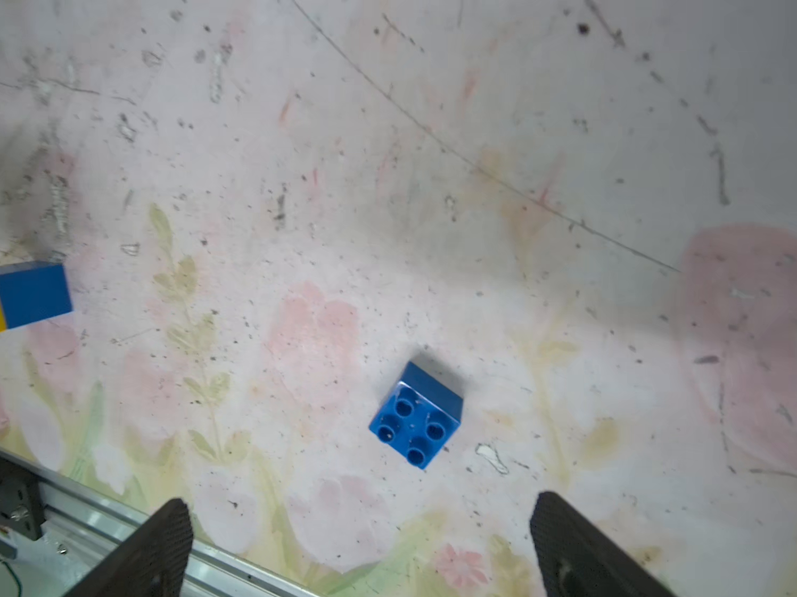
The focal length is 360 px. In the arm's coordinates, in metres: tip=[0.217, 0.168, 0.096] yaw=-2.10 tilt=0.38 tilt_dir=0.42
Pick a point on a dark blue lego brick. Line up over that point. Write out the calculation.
Dark blue lego brick: at (417, 420)
Where the gripper would land: (408, 395)
Gap right in the picture: about 0.004 m
Gap up in the picture: about -0.011 m
Picture right, in the arm's axes = (cos(yaw), sin(yaw)) = (cos(-2.10), sin(-2.10)) = (-0.505, -0.863)
Picture up, in the arm's axes = (-sin(yaw), cos(yaw)) = (0.863, -0.505)
Move = gap right * picture right + gap up * picture up = 0.004 * (-0.505, -0.863) + (-0.011) * (0.863, -0.505) = (-0.012, 0.002) m
Goal = tip + move = (0.217, 0.168) + (-0.012, 0.002) = (0.205, 0.170) m
Distance to move = sqrt((-0.012)^2 + 0.002^2) = 0.012 m
Lined up before the move (within 0.02 m)? 0.012 < 0.02, so yes
